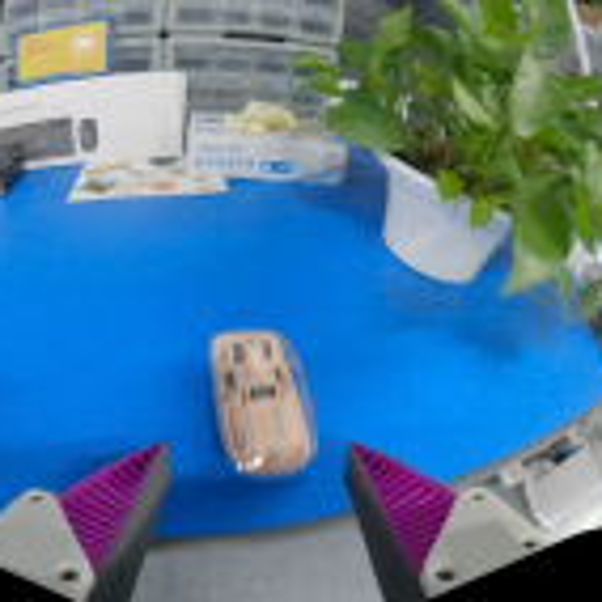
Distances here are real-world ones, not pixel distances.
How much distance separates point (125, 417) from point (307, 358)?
0.138m

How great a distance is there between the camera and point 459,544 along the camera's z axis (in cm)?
7.4

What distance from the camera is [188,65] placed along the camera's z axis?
48.0 cm

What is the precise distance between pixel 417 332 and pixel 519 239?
0.168 m

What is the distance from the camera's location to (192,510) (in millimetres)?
176

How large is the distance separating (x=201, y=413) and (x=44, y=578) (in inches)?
6.90

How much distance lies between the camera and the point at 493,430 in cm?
25.4

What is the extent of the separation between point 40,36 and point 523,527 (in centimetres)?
65.2

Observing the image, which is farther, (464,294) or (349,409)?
(464,294)

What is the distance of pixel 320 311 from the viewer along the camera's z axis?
0.319 metres

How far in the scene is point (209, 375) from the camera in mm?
248

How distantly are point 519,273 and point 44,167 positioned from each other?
2.028 ft

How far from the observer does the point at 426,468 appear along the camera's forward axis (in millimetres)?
223

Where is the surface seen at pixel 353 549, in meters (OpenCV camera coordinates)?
(0.175, 0.694, 0.868)

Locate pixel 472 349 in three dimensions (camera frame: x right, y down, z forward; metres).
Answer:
(0.162, 0.044, 0.319)

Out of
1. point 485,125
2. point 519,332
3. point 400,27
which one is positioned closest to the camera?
point 485,125

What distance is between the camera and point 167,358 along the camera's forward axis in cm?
25.0

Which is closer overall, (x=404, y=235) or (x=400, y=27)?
(x=400, y=27)

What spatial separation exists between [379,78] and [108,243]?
12.43 inches

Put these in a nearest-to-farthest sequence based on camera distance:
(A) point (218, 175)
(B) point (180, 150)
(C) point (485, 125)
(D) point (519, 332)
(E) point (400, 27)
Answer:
1. (C) point (485, 125)
2. (E) point (400, 27)
3. (D) point (519, 332)
4. (A) point (218, 175)
5. (B) point (180, 150)

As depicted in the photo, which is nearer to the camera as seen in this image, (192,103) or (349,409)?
(349,409)

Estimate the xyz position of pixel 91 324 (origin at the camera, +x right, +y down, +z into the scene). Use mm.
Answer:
(-163, 18, 258)

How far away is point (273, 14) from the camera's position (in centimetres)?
45.5
